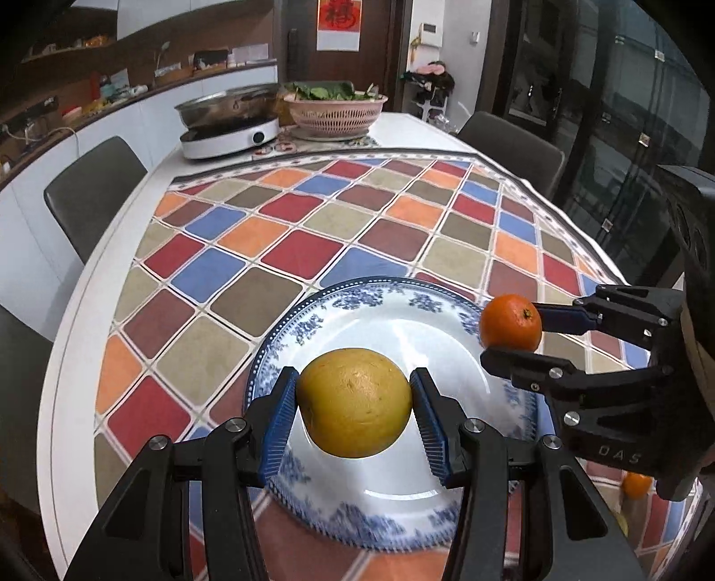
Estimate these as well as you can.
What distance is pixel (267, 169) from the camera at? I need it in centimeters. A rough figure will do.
44 centimeters
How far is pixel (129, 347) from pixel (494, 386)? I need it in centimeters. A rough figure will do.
33 centimeters
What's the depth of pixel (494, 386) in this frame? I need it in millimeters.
190 millimeters
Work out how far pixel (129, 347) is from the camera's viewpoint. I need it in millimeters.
197 millimeters
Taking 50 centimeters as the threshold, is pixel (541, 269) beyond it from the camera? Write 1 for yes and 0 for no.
0
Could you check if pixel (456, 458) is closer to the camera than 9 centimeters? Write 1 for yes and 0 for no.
1
